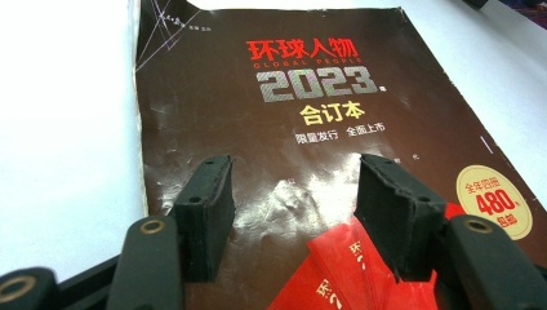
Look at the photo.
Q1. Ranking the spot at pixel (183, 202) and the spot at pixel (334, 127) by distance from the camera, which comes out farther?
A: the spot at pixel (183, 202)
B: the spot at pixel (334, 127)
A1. B

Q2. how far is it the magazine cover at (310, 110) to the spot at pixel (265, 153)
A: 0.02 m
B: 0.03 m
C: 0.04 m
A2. C

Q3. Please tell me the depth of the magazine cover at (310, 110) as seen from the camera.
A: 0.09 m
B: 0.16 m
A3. B

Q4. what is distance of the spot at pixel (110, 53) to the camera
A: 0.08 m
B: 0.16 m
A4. B

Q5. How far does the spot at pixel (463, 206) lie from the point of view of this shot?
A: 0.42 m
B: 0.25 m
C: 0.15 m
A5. C

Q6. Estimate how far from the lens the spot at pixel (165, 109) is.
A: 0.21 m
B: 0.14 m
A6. B

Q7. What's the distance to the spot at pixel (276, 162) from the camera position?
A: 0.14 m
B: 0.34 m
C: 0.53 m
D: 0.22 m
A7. A

